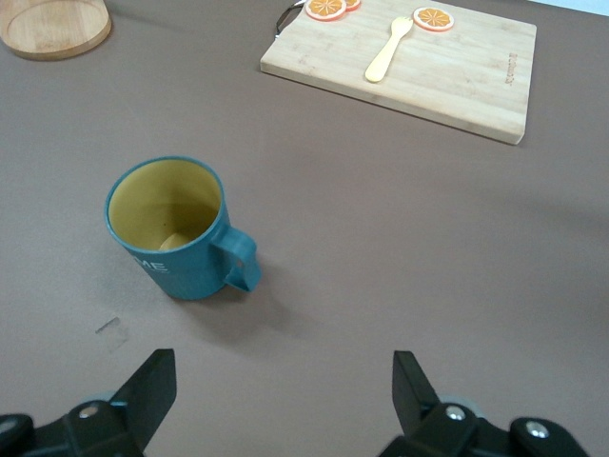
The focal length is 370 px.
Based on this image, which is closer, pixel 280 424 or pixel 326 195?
pixel 280 424

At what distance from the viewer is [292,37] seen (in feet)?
1.616

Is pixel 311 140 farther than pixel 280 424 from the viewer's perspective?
Yes

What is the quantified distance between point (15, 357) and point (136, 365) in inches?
3.82

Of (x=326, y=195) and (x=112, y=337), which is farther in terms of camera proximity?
(x=326, y=195)

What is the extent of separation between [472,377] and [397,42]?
1.369 ft

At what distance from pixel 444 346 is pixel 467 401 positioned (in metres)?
0.044

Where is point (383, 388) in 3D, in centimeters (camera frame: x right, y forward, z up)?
(6.0, 28.9, -12.3)

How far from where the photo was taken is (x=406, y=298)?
0.329m

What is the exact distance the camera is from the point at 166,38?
1.673 feet

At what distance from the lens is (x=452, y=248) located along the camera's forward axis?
357mm

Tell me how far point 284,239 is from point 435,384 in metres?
0.180

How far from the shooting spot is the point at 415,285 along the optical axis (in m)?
0.336

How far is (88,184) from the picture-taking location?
38.2 centimetres

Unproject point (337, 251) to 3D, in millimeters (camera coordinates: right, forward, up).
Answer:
(28, 350, -18)

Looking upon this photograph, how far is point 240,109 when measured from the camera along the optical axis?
1.455 feet

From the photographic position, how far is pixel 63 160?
0.396 m

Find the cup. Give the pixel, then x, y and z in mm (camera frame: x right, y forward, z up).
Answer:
[181, 233], at (-119, 348, -1)
